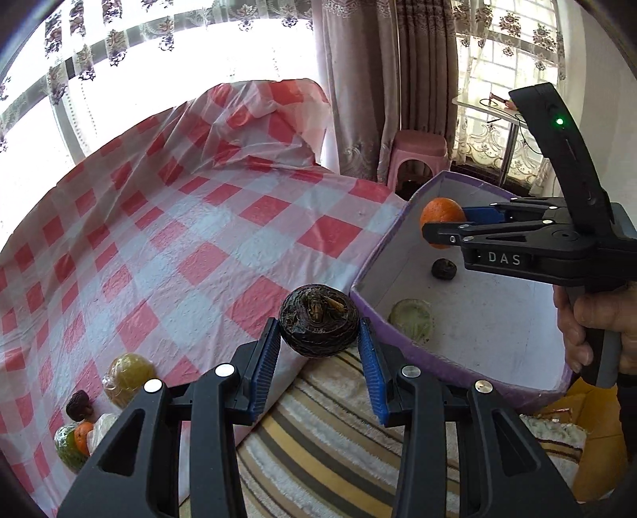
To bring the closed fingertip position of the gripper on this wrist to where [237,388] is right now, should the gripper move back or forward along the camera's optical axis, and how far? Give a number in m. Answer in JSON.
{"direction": "back", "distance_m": 0.057}

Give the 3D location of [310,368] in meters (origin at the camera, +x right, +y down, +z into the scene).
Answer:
(-0.008, 0.088, 0.197)

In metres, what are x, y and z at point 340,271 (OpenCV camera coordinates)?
(0.020, 0.007, 0.243)

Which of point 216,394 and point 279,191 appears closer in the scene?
point 216,394

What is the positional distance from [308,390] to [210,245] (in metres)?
0.22

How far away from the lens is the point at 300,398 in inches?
6.74

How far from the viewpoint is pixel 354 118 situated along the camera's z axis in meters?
0.95

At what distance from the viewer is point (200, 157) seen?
1.506 ft

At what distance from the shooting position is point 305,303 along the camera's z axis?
0.388ft

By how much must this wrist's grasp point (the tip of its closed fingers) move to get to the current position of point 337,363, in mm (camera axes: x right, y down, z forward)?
(15, 49, 68)

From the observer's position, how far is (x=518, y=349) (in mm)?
249

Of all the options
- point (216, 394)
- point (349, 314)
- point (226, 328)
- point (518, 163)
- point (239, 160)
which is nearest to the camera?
point (216, 394)

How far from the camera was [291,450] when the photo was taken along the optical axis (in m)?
0.13

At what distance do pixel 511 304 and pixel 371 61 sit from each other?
1.03 metres

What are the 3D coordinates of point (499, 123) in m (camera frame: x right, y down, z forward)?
(1.235, -0.975, 1.140)

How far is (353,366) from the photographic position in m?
0.19

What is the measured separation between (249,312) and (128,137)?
57.2 centimetres

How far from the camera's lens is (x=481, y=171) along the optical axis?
1.44 m

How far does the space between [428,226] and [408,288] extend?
0.18 m

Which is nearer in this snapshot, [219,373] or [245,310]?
[219,373]

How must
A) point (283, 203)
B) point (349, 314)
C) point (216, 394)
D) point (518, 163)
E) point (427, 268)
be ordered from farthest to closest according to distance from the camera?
1. point (518, 163)
2. point (427, 268)
3. point (283, 203)
4. point (349, 314)
5. point (216, 394)

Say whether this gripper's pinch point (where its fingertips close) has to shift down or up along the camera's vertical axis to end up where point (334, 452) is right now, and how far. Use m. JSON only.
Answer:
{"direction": "down", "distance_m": 0.087}

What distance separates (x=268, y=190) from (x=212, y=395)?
1.129 ft

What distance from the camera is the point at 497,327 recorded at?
28.0cm

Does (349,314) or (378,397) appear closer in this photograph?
(378,397)

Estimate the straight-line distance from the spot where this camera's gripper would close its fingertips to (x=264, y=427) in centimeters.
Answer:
10.2

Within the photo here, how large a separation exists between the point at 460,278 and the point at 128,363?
0.45m
